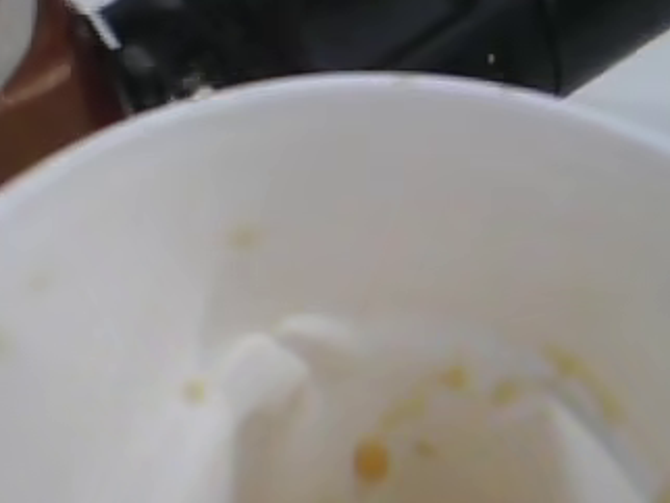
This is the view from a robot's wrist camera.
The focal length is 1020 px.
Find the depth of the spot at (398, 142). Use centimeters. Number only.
10.0

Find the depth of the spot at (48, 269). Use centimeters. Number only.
9.1

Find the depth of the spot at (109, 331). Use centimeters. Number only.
9.6

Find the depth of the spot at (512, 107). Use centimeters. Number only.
9.6

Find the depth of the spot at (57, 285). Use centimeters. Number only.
9.2

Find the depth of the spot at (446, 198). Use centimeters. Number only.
10.1

